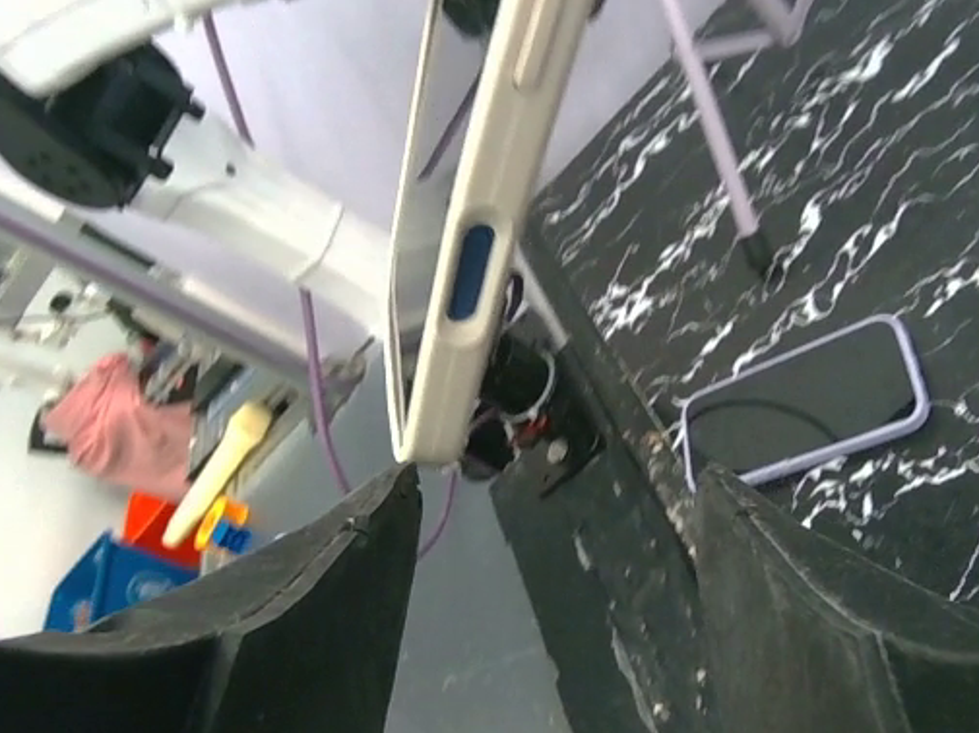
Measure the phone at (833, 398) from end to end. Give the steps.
Actual size: about 15.5 cm
Opposite edges: (685, 458), (917, 365)
Apparent size = sqrt((917 - 685)^2 + (458 - 365)^2) = 250 px
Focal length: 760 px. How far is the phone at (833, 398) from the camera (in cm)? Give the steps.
Distance from the camera = focal length * actual size / apparent size = 760 * 15.5 / 250 = 47.1 cm
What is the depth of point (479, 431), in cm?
65.5
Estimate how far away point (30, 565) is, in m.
2.35
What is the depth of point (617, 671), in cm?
47.0
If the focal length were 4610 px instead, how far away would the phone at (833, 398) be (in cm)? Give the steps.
Distance from the camera = focal length * actual size / apparent size = 4610 * 15.5 / 250 = 285.8 cm
